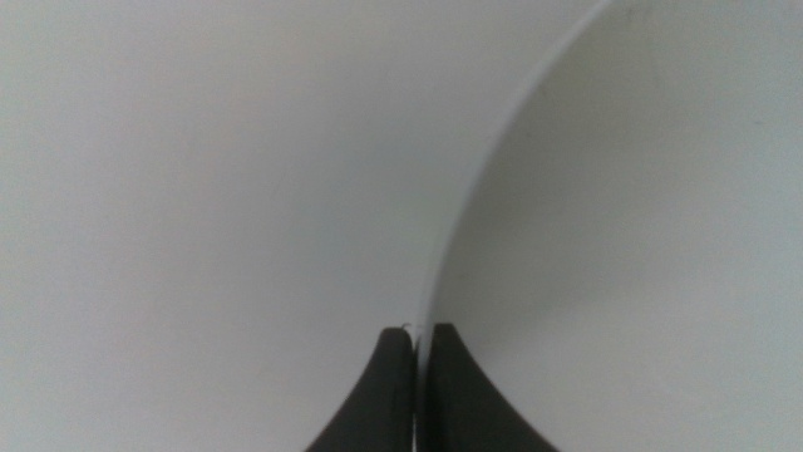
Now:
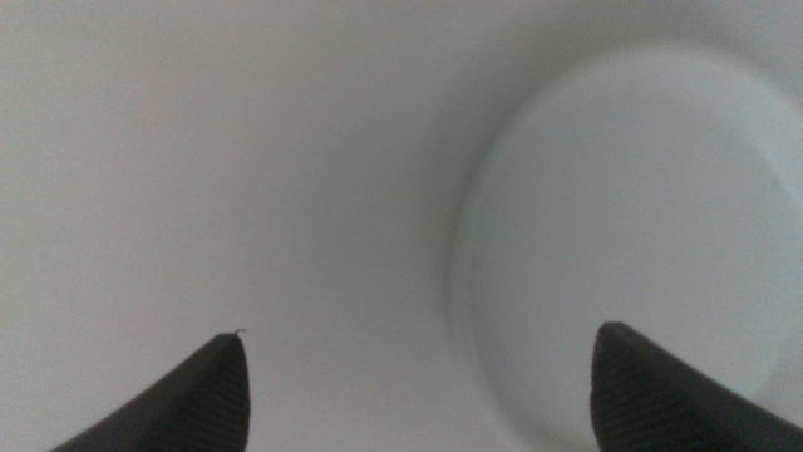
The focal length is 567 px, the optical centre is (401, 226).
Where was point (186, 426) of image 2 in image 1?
on the gripper
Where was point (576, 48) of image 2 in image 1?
out of view
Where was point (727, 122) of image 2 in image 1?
out of view
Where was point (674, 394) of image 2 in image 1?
on the gripper
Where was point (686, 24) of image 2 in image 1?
out of view
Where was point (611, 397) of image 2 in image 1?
on the gripper
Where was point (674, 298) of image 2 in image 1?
out of view
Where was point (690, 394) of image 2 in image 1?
on the gripper
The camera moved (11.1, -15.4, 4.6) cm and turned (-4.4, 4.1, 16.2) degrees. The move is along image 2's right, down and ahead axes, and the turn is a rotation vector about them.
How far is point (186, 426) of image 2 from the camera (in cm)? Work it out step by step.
In image 1: it moves with the camera, so can't triangulate
Depth by eye ~ 9.1 cm
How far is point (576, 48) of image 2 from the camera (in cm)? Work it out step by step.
In image 1: out of view, so can't triangulate
Depth by eye ~ 24.1 cm
